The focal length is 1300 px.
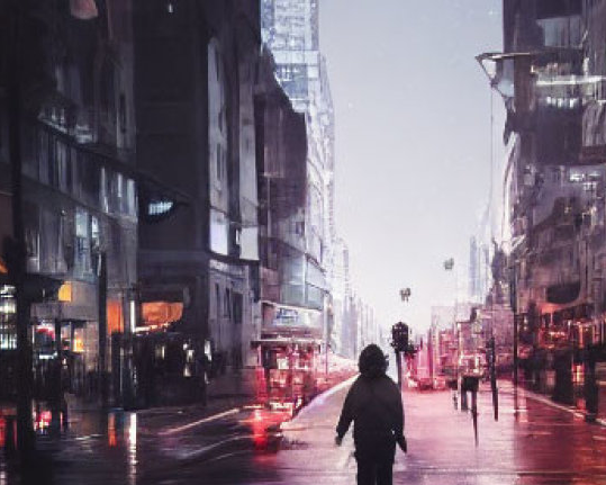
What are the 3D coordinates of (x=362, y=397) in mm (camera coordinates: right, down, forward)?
(697, 1811, 15153)

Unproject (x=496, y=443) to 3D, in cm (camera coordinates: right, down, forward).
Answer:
(395, 411, 2635)

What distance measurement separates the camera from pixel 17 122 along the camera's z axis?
24455 millimetres

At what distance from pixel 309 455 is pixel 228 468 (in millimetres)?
2687

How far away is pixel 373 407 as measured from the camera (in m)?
15.0

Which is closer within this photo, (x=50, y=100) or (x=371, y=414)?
(x=371, y=414)

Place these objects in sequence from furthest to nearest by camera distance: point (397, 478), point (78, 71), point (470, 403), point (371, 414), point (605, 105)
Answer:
1. point (605, 105)
2. point (78, 71)
3. point (470, 403)
4. point (397, 478)
5. point (371, 414)

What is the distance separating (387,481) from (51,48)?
37.2 meters

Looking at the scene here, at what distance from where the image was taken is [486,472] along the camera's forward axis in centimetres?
2050

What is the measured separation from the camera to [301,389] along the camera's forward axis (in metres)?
54.4

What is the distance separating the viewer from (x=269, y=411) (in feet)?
136

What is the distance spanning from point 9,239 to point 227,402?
24.9 m

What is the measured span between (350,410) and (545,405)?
28568mm

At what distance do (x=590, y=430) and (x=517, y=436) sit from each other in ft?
7.94

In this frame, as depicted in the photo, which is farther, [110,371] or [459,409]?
[110,371]

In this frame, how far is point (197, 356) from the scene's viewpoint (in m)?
56.0

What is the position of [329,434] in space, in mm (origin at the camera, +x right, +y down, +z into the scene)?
(629, 4442, 30056)

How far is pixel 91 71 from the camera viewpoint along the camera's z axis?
5553 cm

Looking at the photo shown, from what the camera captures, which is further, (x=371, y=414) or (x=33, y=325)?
(x=33, y=325)

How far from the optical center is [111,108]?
5856 cm

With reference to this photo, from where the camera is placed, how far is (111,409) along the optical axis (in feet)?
144

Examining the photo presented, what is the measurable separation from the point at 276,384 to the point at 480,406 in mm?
16230

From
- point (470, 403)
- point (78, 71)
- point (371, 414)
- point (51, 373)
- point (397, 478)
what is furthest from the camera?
point (78, 71)
